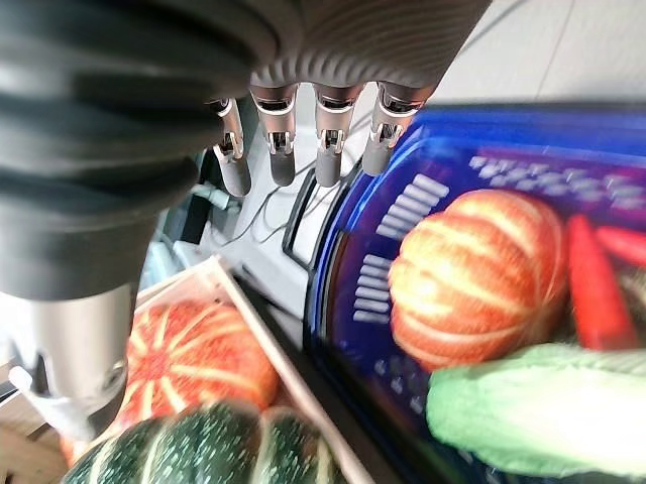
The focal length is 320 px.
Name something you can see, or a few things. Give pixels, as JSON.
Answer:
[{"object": "orange pumpkin", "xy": [475, 276]}]

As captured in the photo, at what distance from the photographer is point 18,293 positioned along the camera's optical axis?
54 mm

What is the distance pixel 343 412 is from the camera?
27.6 cm

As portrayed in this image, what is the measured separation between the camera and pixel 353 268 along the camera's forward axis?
0.451 metres

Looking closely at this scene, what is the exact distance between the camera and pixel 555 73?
563 mm

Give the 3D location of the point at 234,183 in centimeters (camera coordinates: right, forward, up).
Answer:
(-3.7, 16.3, 3.7)

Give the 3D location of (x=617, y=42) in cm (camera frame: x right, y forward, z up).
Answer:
(49.1, 49.3, 33.8)

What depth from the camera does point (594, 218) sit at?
298mm

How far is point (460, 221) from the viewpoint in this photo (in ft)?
0.953

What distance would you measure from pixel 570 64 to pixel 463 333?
574 millimetres

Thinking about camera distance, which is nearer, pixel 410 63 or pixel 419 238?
pixel 410 63

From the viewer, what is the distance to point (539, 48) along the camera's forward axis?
1.921 ft

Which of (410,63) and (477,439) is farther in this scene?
(477,439)

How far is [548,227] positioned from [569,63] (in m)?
0.474

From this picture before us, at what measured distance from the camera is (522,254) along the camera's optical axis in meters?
0.265

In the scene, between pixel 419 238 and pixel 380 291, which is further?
pixel 380 291

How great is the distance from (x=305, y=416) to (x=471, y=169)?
1.009 ft

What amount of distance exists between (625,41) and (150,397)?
82.3 centimetres
